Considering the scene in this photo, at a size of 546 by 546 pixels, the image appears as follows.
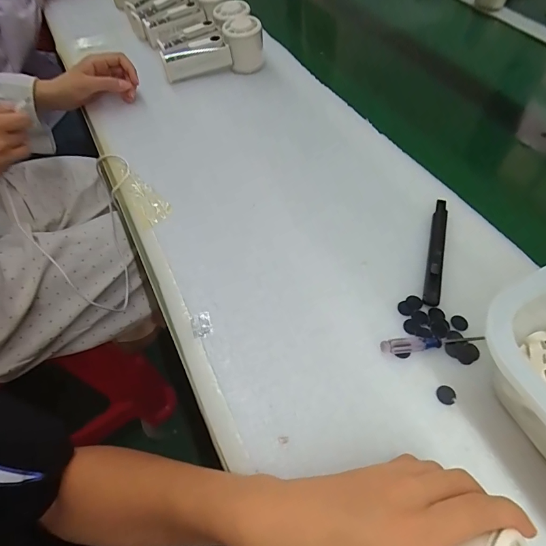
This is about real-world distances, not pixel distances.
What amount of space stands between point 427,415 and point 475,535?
0.10m

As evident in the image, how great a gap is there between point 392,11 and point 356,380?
938mm

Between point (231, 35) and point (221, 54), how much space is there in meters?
0.03

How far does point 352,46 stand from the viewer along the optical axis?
1.02m

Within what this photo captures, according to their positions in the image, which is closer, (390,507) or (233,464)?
(390,507)

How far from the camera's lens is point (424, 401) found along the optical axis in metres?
0.29

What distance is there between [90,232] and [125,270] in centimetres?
7.4

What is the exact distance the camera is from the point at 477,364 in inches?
12.21

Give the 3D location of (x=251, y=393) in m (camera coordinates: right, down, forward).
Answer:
(-0.018, 0.097, 0.296)

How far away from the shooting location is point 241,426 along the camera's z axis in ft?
0.93

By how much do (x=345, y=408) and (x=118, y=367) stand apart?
0.68 m

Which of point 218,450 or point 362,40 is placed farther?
point 362,40

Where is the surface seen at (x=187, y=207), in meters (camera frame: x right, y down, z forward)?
(-0.168, -0.130, 0.726)

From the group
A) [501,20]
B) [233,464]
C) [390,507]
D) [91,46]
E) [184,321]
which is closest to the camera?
[390,507]

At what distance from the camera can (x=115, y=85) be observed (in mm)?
494

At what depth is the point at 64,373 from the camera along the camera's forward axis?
64.5 cm

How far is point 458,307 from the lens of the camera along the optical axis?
341 mm

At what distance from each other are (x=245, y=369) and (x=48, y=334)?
1.213 feet

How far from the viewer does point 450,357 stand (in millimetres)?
311

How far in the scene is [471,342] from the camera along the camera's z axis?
0.32 m

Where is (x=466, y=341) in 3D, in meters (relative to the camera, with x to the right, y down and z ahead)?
(0.168, 0.060, 0.319)

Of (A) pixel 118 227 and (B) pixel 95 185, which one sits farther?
(B) pixel 95 185

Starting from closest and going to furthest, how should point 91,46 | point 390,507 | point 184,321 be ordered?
point 390,507, point 184,321, point 91,46
